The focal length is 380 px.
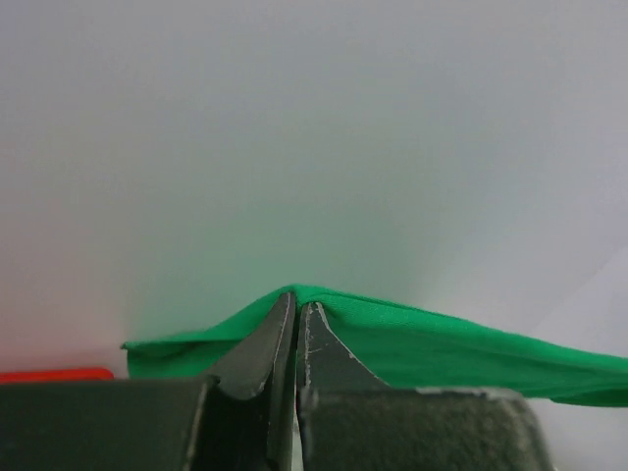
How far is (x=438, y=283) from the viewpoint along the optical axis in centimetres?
61.3

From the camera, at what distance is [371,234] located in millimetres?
481

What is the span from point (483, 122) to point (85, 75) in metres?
0.38

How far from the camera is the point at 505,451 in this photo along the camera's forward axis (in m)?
0.03

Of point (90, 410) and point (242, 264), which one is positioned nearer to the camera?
point (90, 410)

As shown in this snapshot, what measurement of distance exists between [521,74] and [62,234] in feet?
1.56

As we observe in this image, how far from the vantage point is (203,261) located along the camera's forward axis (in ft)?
1.39

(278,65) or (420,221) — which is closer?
(278,65)

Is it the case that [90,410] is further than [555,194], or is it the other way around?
[555,194]

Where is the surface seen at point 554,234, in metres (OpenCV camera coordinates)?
(0.387, -0.008, 0.626)

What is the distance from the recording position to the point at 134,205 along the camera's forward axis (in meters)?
0.35

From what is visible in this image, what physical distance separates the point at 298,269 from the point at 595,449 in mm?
778

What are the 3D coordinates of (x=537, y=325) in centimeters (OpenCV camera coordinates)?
(50.8, 20.3, 88.8)

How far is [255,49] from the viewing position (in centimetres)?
29.4

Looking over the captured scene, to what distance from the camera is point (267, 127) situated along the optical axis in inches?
13.41

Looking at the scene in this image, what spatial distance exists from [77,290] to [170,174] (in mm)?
175

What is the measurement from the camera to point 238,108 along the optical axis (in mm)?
321

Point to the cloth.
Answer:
(442, 343)
